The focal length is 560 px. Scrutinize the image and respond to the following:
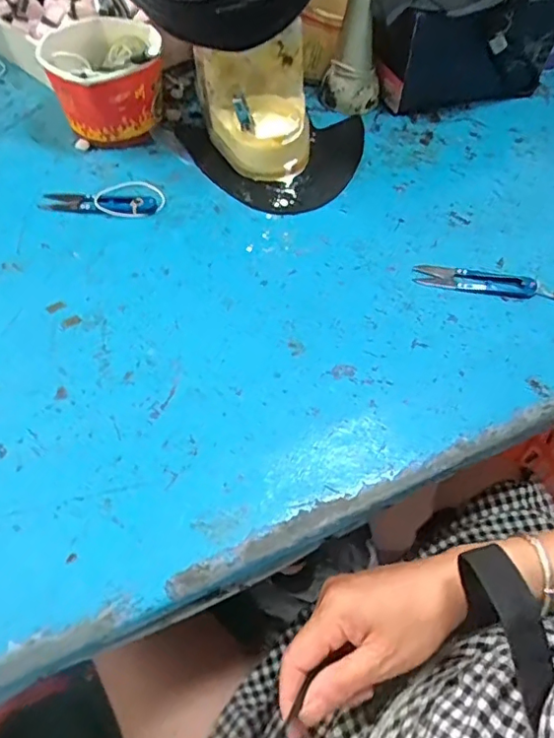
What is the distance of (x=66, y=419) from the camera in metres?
0.402

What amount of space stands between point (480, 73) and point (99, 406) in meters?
0.569

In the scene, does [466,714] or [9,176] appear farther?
[9,176]

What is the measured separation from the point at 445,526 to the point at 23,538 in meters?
0.338

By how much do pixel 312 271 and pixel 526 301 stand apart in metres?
0.190

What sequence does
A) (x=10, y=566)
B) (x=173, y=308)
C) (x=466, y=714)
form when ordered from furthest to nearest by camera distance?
1. (x=173, y=308)
2. (x=10, y=566)
3. (x=466, y=714)

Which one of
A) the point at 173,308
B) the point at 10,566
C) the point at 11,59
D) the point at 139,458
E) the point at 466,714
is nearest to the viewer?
the point at 466,714

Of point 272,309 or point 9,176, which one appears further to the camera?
point 9,176

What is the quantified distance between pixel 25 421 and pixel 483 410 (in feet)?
1.080

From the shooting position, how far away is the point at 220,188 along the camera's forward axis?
54.1cm

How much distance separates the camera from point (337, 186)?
1.783ft

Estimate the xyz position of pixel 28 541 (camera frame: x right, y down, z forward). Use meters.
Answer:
(-0.151, 0.104, 0.357)

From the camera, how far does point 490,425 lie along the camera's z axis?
407 mm

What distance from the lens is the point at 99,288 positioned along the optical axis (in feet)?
1.524

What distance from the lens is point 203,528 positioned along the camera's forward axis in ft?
1.191

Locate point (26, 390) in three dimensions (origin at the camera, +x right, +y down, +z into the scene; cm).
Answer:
(-18.0, 1.4, 41.2)

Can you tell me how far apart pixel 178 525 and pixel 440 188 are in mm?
413

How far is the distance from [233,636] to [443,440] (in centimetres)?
31.3

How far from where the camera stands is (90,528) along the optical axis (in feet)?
1.186

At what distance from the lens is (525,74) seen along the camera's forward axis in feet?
2.187

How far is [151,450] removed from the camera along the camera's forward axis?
391 mm

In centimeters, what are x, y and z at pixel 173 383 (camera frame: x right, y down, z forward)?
(-7.6, 1.0, 41.8)

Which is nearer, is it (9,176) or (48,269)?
(48,269)
